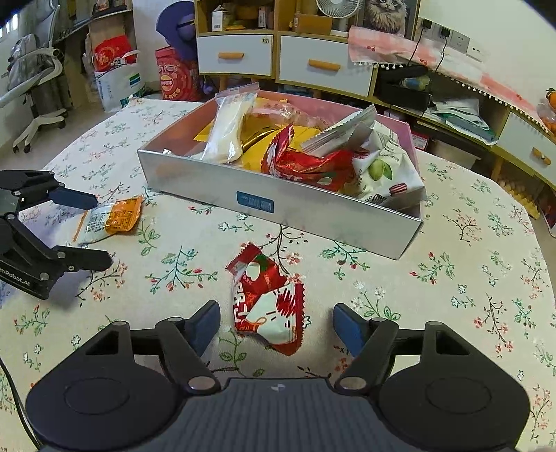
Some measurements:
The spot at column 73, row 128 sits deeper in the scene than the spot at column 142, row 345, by 107 centimetres.
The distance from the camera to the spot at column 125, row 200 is 22 centimetres.
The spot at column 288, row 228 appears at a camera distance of 21 centimetres.
